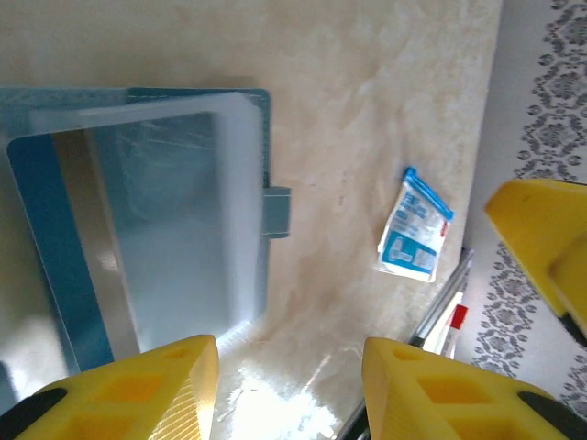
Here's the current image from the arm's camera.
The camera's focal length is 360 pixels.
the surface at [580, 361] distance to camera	0.535 m
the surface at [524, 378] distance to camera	0.601 m
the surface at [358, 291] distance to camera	0.268 m
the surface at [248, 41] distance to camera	0.135 m
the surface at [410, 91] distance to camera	0.256 m
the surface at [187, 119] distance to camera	0.111 m
